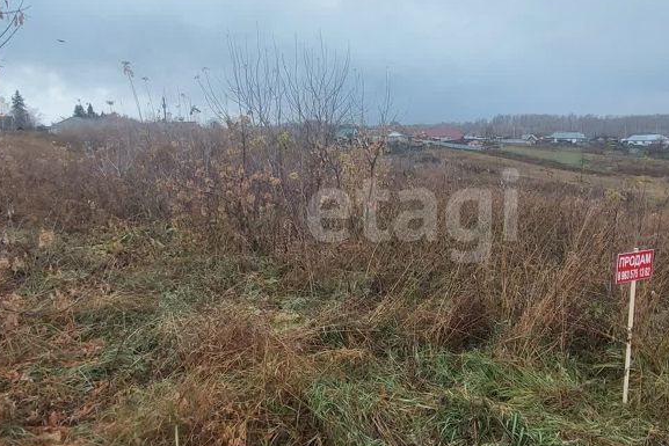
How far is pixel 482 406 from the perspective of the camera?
2801mm

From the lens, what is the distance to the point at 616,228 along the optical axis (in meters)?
4.26

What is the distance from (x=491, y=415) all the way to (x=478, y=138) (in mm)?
9554

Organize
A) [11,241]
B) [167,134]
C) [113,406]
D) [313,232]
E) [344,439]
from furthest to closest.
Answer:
[167,134], [313,232], [11,241], [113,406], [344,439]

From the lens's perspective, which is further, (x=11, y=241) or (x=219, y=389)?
(x=11, y=241)

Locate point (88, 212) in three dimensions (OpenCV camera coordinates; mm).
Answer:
(-3954, -183, 8504)

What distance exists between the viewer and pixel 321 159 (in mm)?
6401

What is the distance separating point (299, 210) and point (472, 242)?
2406 millimetres

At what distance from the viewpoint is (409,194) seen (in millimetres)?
5799

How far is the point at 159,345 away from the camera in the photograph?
3890mm

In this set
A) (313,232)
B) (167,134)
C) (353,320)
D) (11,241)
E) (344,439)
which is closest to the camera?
(344,439)

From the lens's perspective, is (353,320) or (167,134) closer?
(353,320)

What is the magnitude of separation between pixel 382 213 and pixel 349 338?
2183 mm

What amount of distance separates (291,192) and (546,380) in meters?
4.17

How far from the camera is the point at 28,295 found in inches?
193

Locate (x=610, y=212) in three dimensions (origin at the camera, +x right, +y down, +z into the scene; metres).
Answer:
(2.90, -0.11, 4.45)

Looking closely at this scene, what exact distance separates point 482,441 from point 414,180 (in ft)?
14.8

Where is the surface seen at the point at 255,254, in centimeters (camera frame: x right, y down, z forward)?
(-96, 40, 623)

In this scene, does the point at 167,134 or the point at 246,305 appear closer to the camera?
the point at 246,305

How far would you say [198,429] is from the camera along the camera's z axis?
275 centimetres

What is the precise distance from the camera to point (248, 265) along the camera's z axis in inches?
230

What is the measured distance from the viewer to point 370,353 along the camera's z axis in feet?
11.5

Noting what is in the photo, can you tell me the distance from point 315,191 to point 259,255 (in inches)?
43.1
